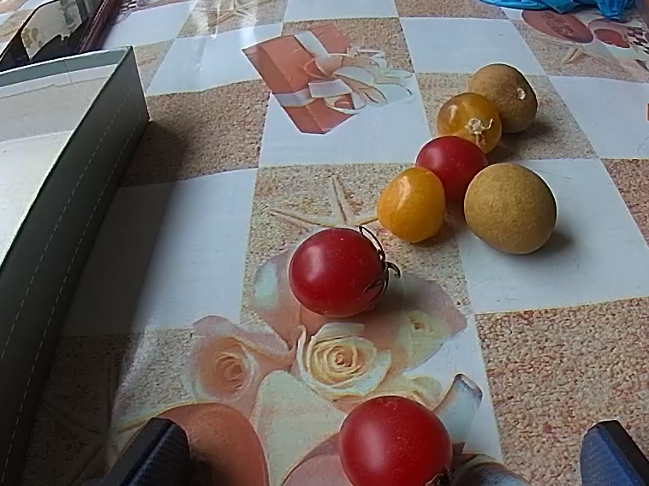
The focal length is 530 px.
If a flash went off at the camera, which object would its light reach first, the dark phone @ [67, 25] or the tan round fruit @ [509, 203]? the tan round fruit
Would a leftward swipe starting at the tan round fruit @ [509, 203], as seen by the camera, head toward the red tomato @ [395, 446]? yes
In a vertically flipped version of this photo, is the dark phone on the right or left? left
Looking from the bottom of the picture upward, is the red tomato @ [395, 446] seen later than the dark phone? no
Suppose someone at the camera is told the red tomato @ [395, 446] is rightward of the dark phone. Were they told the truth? yes
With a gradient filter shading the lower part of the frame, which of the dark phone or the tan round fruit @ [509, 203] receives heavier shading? the tan round fruit
